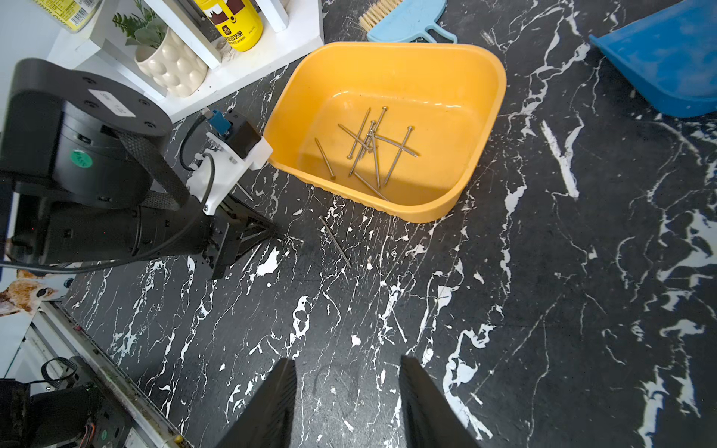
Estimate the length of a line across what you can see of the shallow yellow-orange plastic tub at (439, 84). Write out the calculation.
Physical span ≈ 16.9 cm
Opposite edges: (351, 199), (410, 43)
Span in the image = √((410 - 351)² + (199 - 43)²) = 167 px
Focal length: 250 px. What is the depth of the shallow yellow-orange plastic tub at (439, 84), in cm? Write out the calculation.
Distance from the camera = focal length × physical span / span in the image = 250 × 16.9 / 167 = 25.3 cm
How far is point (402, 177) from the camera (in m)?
0.292
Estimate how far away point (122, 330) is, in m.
0.412
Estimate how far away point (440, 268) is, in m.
0.252
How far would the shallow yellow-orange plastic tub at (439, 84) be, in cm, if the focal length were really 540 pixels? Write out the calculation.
Distance from the camera = focal length × physical span / span in the image = 540 × 16.9 / 167 = 54.6 cm
